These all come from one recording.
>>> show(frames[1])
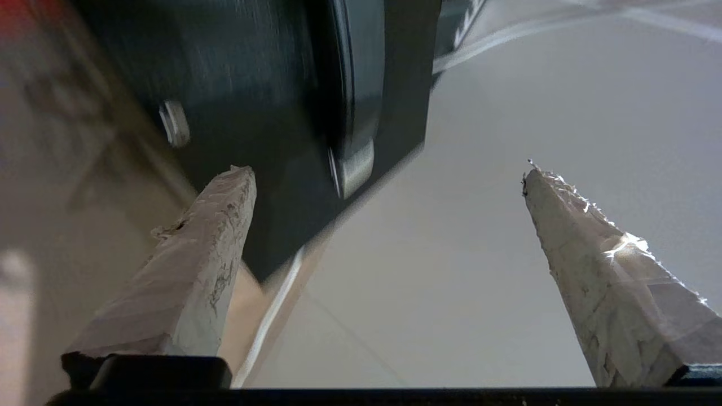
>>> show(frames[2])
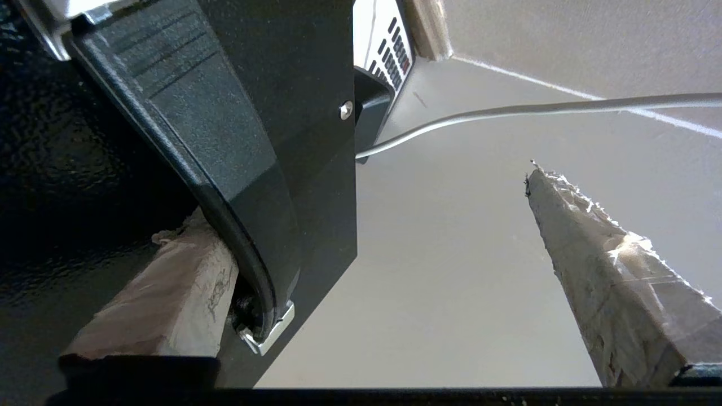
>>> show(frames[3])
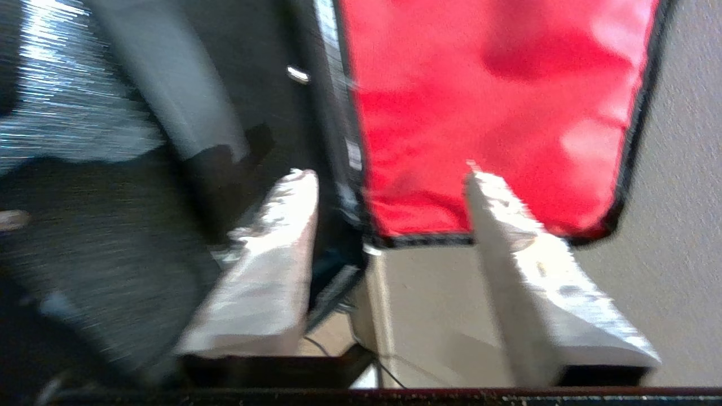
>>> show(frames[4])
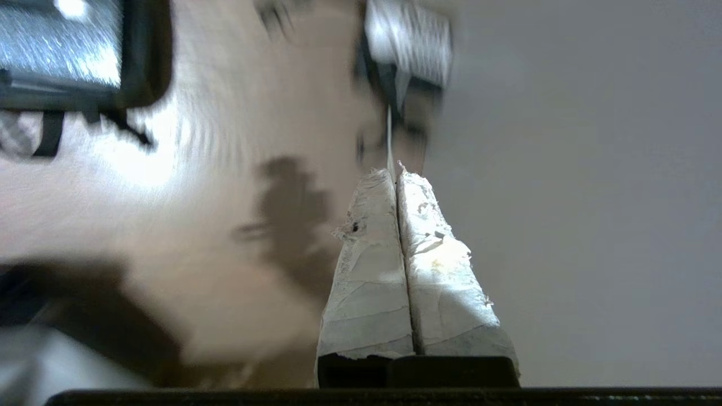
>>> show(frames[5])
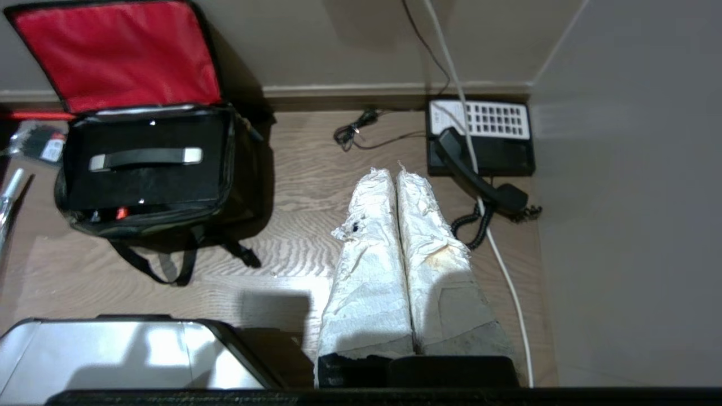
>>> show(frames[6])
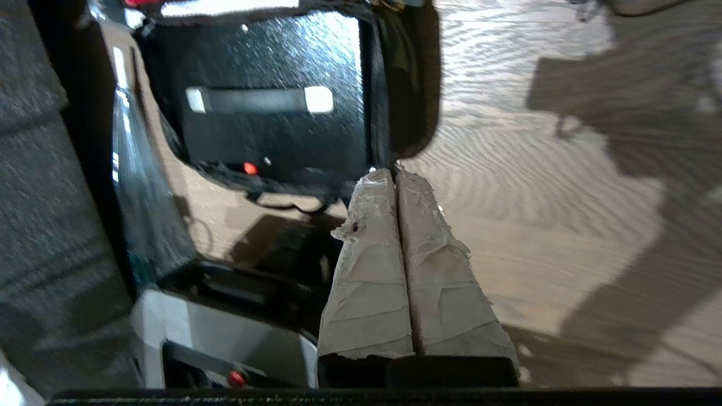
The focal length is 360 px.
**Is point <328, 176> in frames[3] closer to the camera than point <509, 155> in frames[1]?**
Yes.

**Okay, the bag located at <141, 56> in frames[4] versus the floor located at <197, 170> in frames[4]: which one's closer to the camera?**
The bag.

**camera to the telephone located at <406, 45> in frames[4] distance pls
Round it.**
Around 76 cm.

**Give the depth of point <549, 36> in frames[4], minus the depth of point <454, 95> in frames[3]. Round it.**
30 cm.

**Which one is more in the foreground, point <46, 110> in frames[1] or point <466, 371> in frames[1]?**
Point <46, 110> in frames[1].

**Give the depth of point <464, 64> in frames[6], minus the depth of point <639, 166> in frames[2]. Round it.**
7 cm.

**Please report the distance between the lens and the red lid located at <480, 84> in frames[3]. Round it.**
Around 25 cm.

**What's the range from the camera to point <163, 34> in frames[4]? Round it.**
Around 64 cm.

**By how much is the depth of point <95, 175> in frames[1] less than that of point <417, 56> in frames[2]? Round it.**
23 cm.

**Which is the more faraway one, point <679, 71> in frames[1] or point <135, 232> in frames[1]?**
Point <679, 71> in frames[1].

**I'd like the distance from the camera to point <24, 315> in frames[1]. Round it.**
Around 29 cm.

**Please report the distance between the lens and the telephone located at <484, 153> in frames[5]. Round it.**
Around 73 cm.

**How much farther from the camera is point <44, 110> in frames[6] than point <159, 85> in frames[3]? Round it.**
42 cm.

